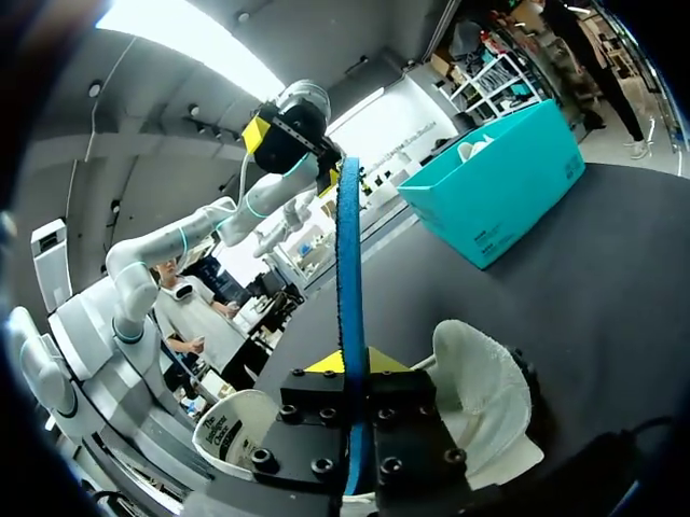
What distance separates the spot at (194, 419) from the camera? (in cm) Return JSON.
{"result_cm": 77.4}

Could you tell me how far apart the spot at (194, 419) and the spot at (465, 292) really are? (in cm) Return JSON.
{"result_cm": 142.1}

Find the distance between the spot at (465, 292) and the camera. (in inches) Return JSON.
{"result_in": 11.3}

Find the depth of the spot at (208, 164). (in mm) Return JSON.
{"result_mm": 3281}

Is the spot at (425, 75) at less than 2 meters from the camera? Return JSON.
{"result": false}

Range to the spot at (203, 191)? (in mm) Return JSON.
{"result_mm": 3873}

